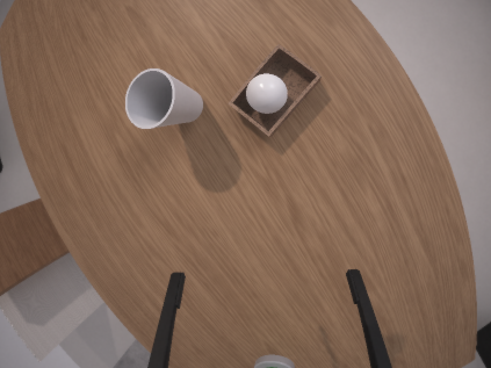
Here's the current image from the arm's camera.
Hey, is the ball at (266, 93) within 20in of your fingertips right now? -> yes
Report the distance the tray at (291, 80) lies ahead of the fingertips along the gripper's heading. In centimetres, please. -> I'd say 25.2cm.
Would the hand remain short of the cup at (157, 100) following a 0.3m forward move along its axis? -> no
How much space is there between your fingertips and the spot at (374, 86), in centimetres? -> The fingertips are 28.9cm from the spot at (374, 86).
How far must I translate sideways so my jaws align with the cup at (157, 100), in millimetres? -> It's 135mm left.
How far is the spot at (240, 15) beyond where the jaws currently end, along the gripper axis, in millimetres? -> 313mm in the pointing direction.
